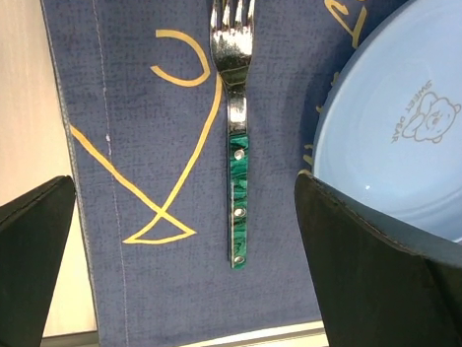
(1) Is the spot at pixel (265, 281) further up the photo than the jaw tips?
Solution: no
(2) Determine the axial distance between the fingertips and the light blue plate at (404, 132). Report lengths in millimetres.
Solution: 86
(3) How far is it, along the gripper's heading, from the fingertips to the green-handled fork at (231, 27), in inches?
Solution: 3.5
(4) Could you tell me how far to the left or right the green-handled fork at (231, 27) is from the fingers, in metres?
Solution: 0.024 right
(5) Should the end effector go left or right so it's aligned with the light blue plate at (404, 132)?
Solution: right
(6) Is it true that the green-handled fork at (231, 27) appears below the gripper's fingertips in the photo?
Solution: no
